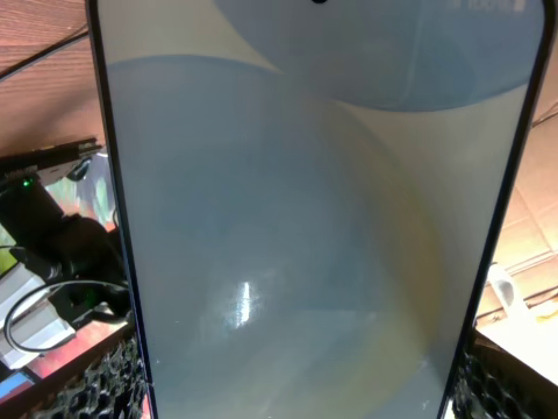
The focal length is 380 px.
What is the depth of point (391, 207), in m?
0.07
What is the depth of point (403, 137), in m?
0.07
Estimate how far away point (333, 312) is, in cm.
8.1
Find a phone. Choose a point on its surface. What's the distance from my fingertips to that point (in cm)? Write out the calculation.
Where the fingertips would meet: pixel (302, 343), depth ≈ 9.5 cm
Phone: pixel (316, 118), depth ≈ 6.8 cm
Forward = object depth - fingertip depth = 6.8 - 9.5 = -2.7 cm
Right of the fingertips ≈ 0.3 cm
Down from the fingertips ≈ -5.0 cm
Straight-line distance = sqrt(forward^2 + right^2 + down^2) = sqrt((-2.7)^2 + 0.3^2 + (-5.0)^2) = 5.7 cm
